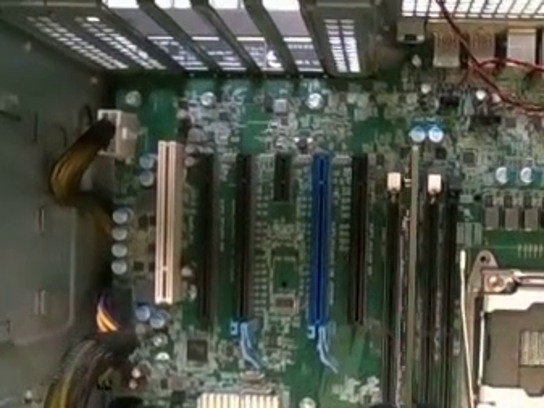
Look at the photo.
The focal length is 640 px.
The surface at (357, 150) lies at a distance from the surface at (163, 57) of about 10.9 cm.
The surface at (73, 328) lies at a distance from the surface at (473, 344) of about 20.8 cm.
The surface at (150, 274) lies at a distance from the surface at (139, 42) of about 12.5 cm.
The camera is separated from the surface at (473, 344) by 32.4 cm.
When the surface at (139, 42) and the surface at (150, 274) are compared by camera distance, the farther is the surface at (150, 274).
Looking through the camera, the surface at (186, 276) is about 35.4 cm away.
